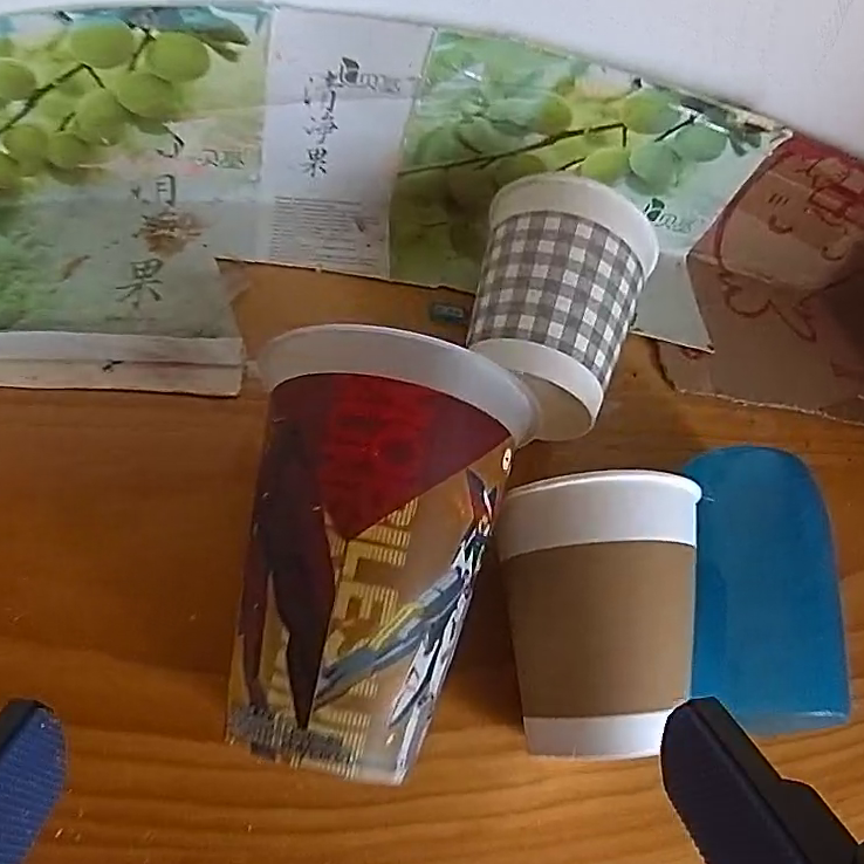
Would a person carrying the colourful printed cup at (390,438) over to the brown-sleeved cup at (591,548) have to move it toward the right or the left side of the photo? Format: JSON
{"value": "right"}
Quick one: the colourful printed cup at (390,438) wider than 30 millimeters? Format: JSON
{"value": true}
